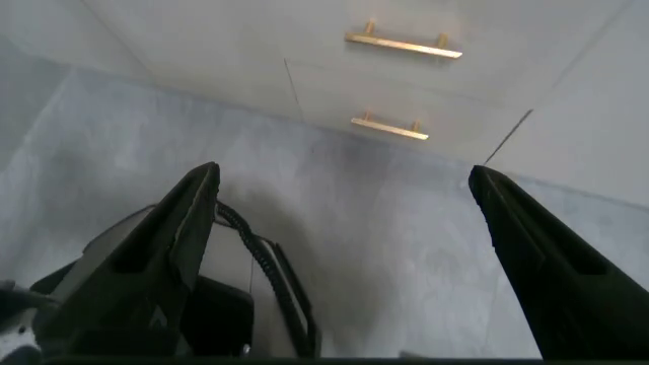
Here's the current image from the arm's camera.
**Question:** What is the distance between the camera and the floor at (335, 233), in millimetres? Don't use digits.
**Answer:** Seven hundred sixty-four millimetres

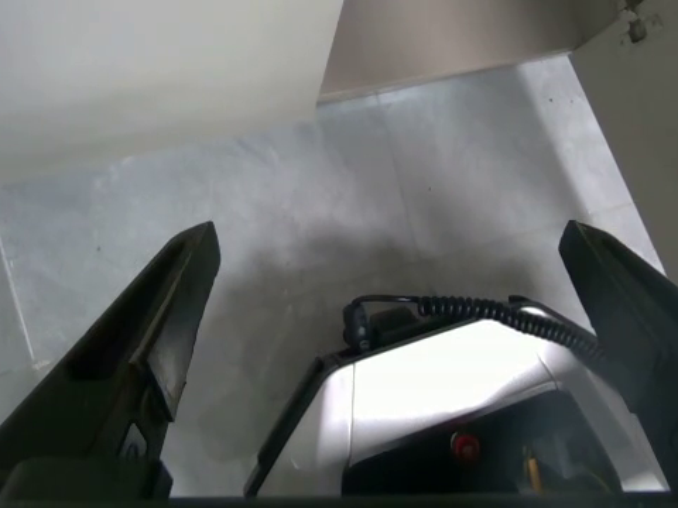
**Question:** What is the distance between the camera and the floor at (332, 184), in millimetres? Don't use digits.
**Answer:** Six hundred ninety-eight millimetres

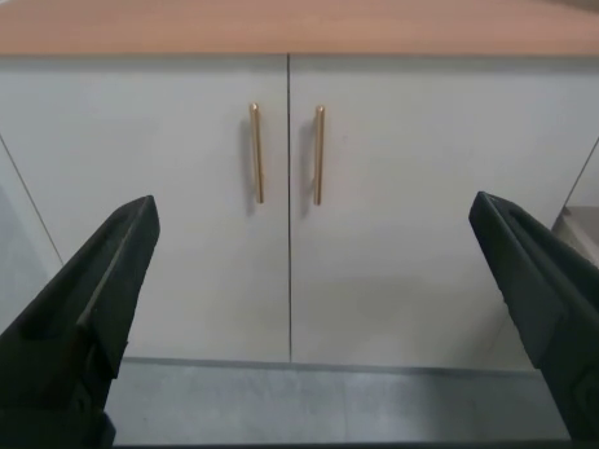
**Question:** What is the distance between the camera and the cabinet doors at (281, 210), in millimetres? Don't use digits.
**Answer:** Six hundred forty-four millimetres

